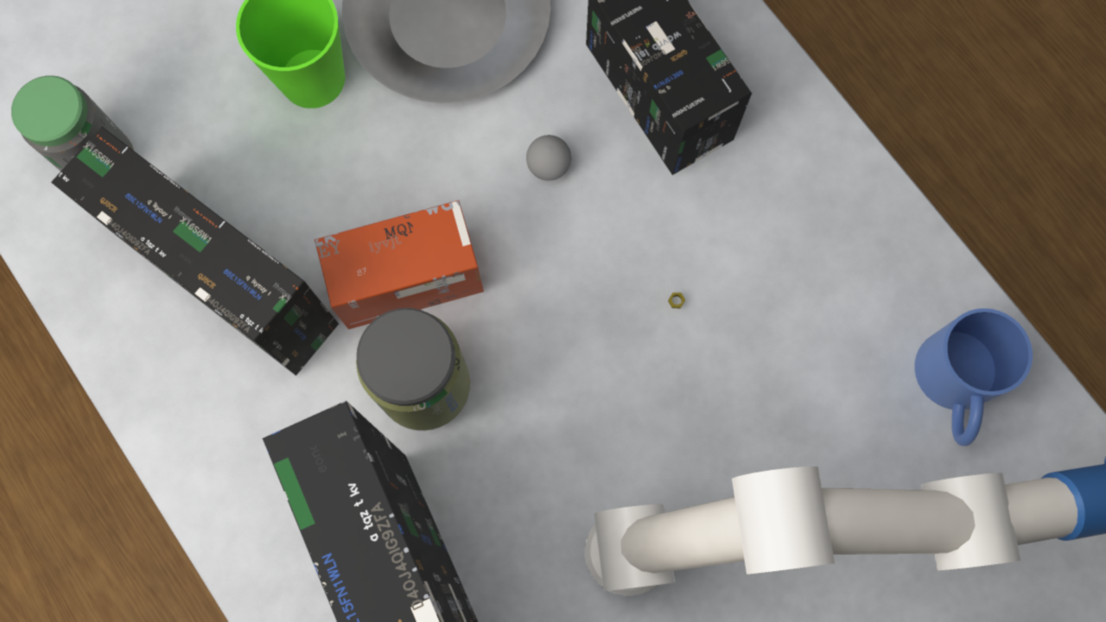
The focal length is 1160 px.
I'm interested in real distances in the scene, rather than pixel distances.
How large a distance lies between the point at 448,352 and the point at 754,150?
0.357 m

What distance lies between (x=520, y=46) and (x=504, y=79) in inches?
1.47

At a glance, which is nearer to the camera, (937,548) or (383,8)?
(937,548)

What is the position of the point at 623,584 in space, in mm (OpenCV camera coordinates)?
(50, 195, 828)

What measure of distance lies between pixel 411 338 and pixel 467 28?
1.124 ft

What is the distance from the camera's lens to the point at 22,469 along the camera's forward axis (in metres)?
1.811

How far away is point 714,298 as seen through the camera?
100.9 cm

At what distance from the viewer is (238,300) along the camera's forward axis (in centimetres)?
86.3

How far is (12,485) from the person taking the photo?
180.6cm

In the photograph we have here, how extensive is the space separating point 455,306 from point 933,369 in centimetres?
40.2

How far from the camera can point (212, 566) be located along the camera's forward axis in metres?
0.957

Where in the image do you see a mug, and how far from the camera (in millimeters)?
(977, 360), 991 millimeters

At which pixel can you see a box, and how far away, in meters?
[399, 264], 0.934 meters

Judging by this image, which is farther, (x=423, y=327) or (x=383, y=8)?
(x=383, y=8)

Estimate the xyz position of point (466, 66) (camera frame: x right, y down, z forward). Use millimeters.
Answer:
(-79, -222, 1056)

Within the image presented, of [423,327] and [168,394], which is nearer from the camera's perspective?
[423,327]

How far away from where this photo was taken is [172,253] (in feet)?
2.860

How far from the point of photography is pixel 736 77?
948mm

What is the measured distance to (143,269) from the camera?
3.337ft
